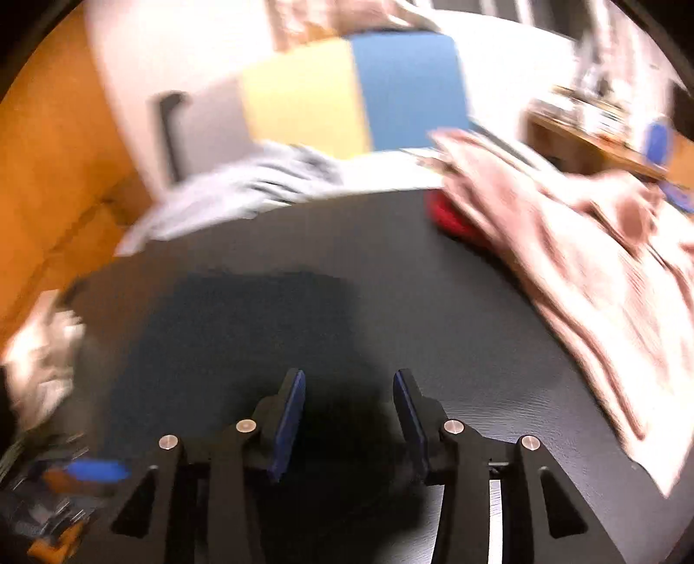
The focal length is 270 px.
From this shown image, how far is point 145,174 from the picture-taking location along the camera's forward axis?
112.6 cm

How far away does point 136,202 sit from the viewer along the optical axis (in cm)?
106.6

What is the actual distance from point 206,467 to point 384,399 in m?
0.14

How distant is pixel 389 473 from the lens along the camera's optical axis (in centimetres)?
15.0

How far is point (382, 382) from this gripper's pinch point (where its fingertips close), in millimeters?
77

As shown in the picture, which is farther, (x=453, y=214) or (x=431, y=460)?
(x=453, y=214)

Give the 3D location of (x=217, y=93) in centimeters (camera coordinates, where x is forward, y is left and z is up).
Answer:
(68.7, 48.0, 78.9)

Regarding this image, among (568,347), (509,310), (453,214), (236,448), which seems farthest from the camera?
(453,214)

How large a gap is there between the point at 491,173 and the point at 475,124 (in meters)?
0.67

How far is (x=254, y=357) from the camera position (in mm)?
236

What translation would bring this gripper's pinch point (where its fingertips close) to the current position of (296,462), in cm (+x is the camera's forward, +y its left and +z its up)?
(3.6, 3.5, -7.7)

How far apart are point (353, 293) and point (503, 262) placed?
0.16 m

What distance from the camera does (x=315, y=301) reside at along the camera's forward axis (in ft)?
0.88

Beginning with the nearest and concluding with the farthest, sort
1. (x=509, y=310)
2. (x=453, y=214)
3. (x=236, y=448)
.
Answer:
(x=236, y=448)
(x=509, y=310)
(x=453, y=214)

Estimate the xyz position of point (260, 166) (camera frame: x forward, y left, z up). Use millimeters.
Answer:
(705, 255, 415)

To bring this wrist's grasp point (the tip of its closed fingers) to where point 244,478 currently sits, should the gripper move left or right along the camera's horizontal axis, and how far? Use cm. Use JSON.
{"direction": "left", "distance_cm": 2.7}

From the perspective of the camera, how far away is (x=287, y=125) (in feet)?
2.43

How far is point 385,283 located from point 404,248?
0.187 feet

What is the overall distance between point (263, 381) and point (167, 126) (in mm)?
1266

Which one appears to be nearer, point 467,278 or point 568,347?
point 568,347

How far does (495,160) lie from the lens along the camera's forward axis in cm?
21.9

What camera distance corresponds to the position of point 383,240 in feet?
1.01

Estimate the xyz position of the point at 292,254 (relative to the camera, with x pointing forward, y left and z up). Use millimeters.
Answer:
(326, 66, 61)

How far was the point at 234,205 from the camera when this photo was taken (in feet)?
2.16

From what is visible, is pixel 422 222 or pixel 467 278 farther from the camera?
pixel 422 222

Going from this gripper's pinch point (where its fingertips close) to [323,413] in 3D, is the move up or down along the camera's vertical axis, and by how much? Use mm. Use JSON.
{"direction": "down", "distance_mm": 46}

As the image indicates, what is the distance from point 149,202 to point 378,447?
1.69 meters
